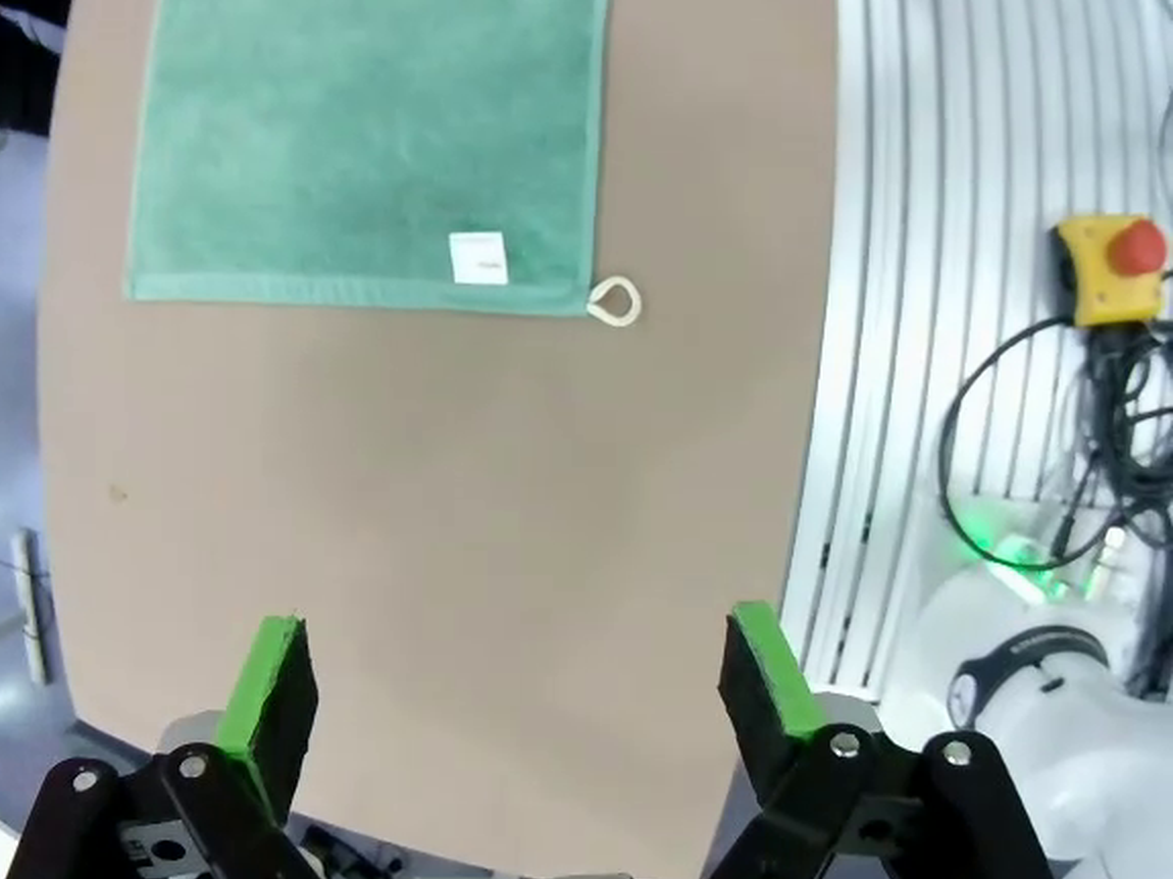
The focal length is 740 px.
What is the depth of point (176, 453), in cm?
51.6
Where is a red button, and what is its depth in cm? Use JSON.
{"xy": [1143, 245], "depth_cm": 36.2}
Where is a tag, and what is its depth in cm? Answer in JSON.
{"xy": [480, 260], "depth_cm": 43.7}
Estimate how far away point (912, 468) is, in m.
0.523
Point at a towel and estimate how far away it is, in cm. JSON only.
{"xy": [376, 96], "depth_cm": 43.4}
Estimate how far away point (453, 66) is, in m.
0.420
